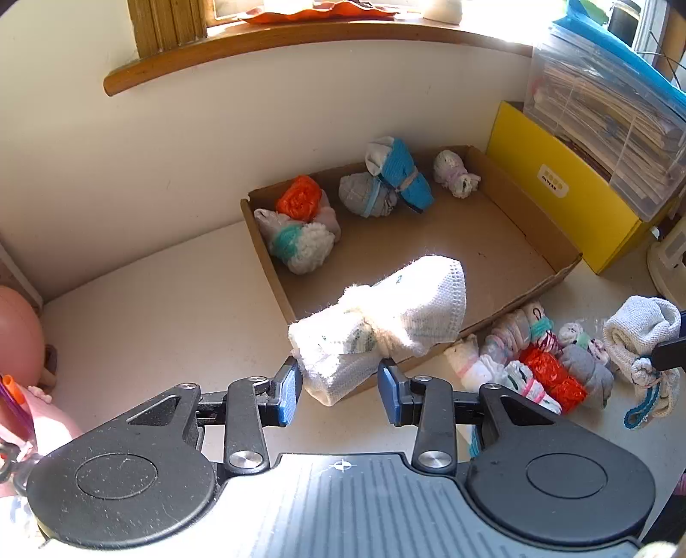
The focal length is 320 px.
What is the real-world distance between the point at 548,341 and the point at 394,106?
317 millimetres

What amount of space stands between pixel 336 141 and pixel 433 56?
0.168 m

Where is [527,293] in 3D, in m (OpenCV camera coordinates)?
(0.170, -0.002, 0.269)

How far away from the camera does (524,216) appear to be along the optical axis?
35.9cm

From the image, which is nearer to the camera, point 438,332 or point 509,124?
point 438,332

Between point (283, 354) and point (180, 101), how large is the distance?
268 mm

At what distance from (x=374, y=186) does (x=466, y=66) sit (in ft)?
0.733

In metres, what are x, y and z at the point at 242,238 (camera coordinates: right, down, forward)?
(-0.122, -0.065, 0.348)

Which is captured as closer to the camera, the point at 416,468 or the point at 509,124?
the point at 416,468

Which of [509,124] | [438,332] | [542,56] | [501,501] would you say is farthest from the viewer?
[509,124]

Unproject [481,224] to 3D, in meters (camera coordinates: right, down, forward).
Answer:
(0.170, -0.090, 0.376)

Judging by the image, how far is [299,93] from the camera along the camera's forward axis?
0.286m

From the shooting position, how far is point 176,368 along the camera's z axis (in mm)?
259

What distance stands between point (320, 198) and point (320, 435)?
231mm

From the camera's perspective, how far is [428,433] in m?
0.074

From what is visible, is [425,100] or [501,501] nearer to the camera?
[501,501]

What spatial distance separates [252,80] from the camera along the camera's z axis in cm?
25.4

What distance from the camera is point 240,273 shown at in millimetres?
320

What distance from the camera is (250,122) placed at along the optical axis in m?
0.289

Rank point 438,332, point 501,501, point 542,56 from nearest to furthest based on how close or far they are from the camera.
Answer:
point 501,501 < point 438,332 < point 542,56

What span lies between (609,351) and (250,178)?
0.433m

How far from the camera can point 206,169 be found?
0.306 m

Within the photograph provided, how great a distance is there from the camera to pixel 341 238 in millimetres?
349
